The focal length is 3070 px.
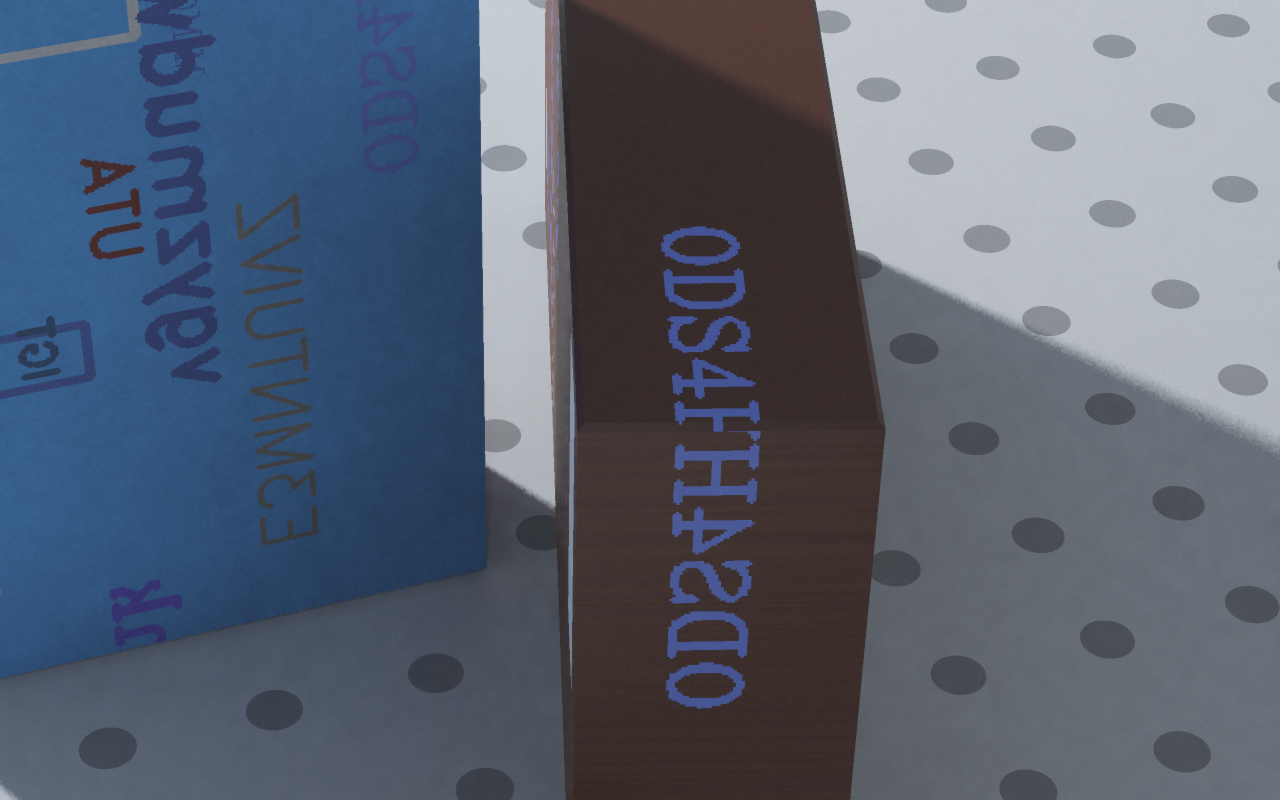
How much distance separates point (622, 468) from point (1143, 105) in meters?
0.250

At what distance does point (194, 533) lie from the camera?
452 mm

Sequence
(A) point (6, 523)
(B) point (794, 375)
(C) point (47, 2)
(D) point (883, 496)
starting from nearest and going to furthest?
(B) point (794, 375)
(C) point (47, 2)
(A) point (6, 523)
(D) point (883, 496)

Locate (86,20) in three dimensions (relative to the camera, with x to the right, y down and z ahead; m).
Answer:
(-0.071, -0.049, 0.392)

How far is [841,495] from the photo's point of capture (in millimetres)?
365

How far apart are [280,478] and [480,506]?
0.034 m

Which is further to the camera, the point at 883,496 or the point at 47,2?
the point at 883,496

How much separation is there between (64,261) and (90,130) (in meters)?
0.021

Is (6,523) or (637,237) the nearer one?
(637,237)

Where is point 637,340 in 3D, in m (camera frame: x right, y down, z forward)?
(0.000, -0.007, 0.369)

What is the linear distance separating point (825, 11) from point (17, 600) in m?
0.228

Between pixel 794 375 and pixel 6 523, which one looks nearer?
pixel 794 375

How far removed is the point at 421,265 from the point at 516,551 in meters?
0.064

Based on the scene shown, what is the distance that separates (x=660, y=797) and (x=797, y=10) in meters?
0.111

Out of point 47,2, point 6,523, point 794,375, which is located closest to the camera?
point 794,375

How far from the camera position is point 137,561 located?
1.483 feet

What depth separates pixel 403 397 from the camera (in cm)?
45.0

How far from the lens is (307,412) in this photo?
0.445m

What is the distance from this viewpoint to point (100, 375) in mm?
428

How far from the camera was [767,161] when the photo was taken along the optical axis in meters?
0.398

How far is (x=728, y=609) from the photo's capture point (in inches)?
14.80

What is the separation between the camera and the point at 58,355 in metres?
0.424

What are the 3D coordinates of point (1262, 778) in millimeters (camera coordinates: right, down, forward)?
(91, 55, 448)
